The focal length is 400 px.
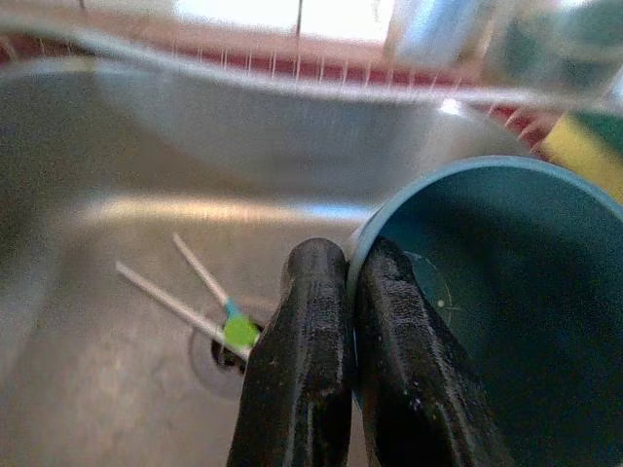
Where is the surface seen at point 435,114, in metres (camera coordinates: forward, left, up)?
(0.309, -0.095, 0.092)

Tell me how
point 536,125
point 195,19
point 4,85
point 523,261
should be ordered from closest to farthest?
point 523,261 → point 4,85 → point 536,125 → point 195,19

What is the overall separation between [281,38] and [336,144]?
100mm

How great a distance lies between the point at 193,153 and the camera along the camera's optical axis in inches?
13.11

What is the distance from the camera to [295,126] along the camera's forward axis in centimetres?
31.8

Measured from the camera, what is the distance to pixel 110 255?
332 mm

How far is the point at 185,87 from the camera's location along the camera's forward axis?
0.955 ft

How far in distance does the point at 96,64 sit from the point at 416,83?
23.5 centimetres

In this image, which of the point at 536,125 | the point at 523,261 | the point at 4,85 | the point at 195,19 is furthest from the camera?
the point at 195,19

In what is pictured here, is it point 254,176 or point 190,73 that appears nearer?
point 190,73

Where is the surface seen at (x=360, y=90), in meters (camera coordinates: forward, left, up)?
(0.293, -0.035, 0.105)

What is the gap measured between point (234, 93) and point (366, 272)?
0.260 meters

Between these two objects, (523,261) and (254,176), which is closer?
(523,261)

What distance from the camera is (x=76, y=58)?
0.888ft

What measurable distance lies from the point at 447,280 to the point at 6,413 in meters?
0.274

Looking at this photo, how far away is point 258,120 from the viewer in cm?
31.3

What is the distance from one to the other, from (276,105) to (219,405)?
8.76 inches

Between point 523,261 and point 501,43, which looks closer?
point 523,261

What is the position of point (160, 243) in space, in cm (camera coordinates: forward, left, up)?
(34.8, 13.7, -1.1)

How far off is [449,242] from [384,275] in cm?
6.2

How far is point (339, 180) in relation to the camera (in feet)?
1.179

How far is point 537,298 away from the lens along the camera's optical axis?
0.344 feet

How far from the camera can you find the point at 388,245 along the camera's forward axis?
3.06 inches
